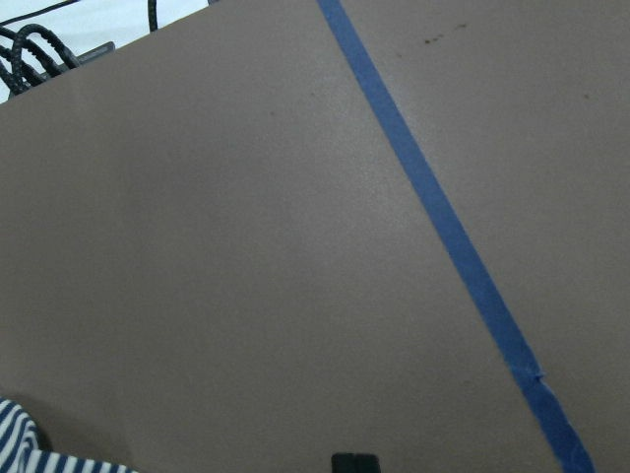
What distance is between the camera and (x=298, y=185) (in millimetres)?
201

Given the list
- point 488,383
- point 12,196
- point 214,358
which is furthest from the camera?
point 12,196

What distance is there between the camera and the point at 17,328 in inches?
7.98

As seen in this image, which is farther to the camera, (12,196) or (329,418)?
(12,196)

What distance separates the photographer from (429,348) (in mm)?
171

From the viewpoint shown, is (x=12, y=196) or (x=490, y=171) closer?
(x=490, y=171)

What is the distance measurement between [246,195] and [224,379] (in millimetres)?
79

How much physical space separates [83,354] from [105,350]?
0.034 feet

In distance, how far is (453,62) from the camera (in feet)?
0.679

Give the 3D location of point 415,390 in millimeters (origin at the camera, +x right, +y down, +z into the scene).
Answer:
(37, 57, 167)

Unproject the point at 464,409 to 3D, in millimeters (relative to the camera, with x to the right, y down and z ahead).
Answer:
(53, 62, 162)

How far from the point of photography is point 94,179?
0.723 ft

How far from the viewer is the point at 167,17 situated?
38.5 centimetres

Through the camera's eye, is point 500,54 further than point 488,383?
Yes

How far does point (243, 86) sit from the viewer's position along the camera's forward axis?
223 millimetres

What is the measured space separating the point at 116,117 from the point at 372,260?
0.149m

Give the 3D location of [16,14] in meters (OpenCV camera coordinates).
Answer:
(-0.278, -0.205, 0.419)

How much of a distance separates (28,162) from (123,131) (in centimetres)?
5.3

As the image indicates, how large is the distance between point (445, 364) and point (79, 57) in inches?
14.17

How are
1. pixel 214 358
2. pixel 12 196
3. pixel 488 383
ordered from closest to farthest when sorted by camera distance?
pixel 488 383, pixel 214 358, pixel 12 196

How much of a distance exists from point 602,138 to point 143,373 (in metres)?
0.211

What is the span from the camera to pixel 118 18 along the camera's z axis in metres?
0.396

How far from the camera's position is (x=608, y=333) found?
16.2 cm
